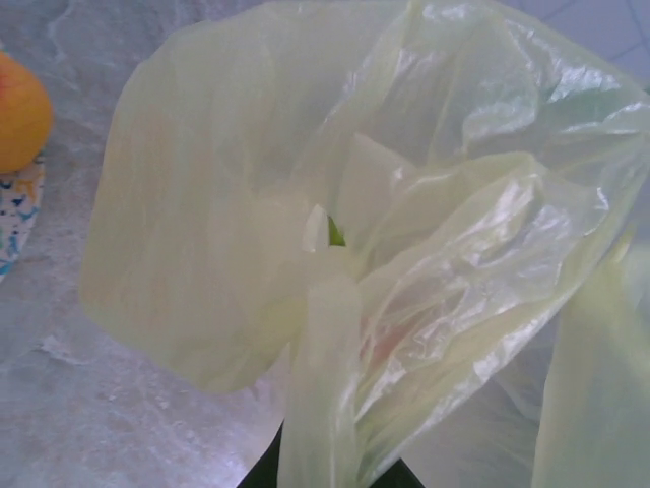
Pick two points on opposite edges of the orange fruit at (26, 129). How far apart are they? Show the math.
Actual span ~ 4.6 cm
Edges: (26, 68), (26, 165)
Apparent span = 165 - 68 = 97 px
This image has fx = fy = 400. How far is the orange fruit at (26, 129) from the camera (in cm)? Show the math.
Distance from the camera = focal length * actual span / apparent span = 400 * 4.6 / 97 = 19.0 cm
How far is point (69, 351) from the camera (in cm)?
21.5
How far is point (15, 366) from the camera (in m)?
0.200
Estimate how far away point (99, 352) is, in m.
0.223
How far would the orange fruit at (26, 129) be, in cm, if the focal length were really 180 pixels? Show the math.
Distance from the camera = focal length * actual span / apparent span = 180 * 4.6 / 97 = 8.5 cm
